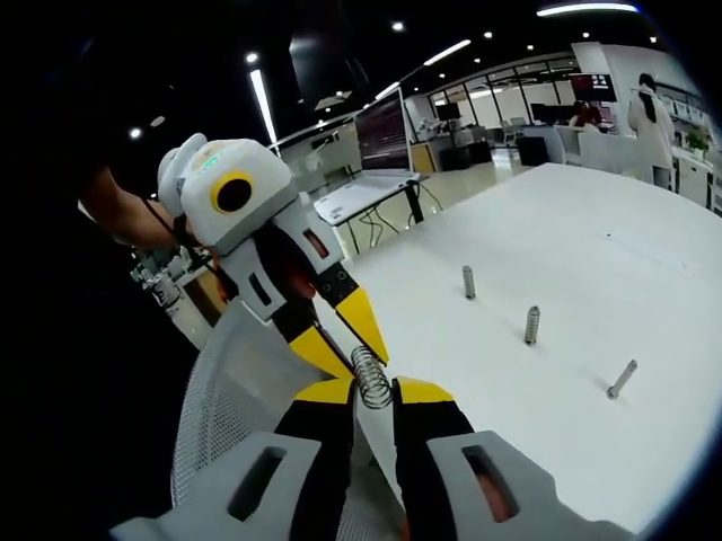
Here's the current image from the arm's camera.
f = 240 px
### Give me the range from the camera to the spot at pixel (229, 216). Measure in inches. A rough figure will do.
Depth: 5 in.

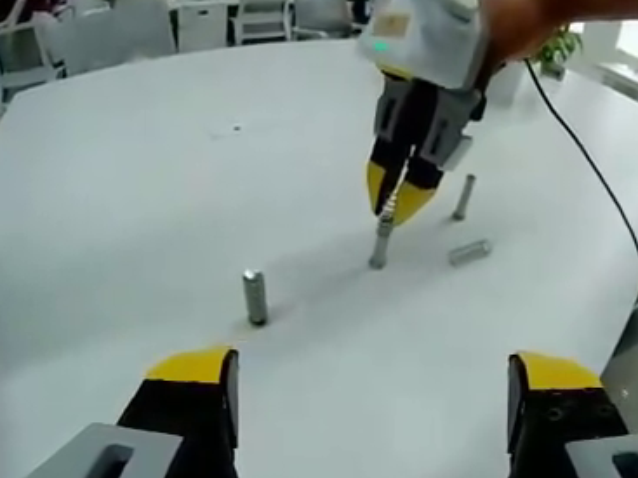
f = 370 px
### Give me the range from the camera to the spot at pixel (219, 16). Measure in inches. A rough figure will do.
Depth: 97 in.

